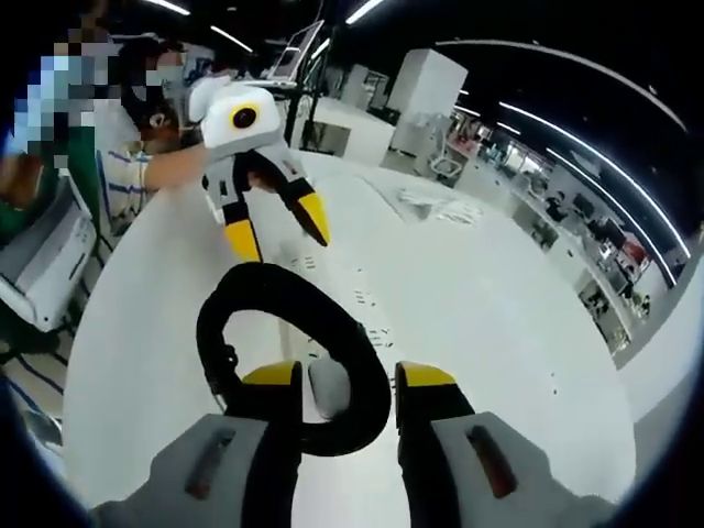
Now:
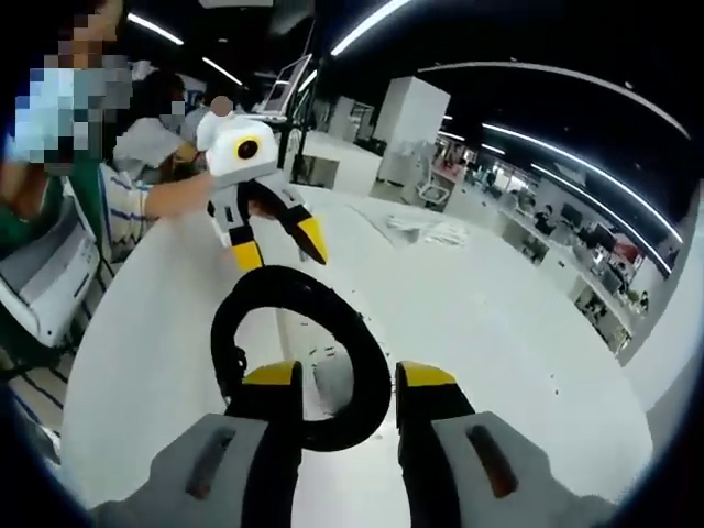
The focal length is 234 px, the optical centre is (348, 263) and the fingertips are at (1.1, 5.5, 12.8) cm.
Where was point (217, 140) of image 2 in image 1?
[211, 108]
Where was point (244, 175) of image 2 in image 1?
[241, 146]
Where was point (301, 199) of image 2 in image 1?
[304, 172]
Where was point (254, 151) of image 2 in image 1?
[252, 119]
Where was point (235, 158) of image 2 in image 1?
[231, 128]
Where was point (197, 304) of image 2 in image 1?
[191, 283]
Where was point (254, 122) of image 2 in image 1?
[253, 89]
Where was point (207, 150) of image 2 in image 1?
[202, 118]
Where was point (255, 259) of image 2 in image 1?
[249, 240]
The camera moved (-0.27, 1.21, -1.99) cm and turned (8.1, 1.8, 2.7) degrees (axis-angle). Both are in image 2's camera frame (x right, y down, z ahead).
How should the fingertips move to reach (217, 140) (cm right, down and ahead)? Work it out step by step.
Match in image 1: (211, 108)
Lens distortion: too large to triangulate
Estimated depth: about 19.3 cm
Right of the camera: about -13.9 cm
Down from the camera: about -13.0 cm
From the fingertips = (right, down, depth) - fingertips = (-13.9, -13.0, 19.3) - (1.1, 5.5, 12.8) = (-15.0, -18.5, 6.5) cm
If I closed now, would that point be between the fingertips? no
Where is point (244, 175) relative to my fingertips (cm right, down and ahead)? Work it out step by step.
Match in image 1: (241, 146)
Lens distortion: too large to triangulate
Estimated depth: about 23.1 cm
Right of the camera: about -11.7 cm
Down from the camera: about -9.9 cm
From the fingertips = (right, down, depth) - fingertips = (-11.7, -9.9, 23.1) - (1.1, 5.5, 12.8) = (-12.8, -15.4, 10.3) cm
If I closed now, would that point be between the fingertips? no
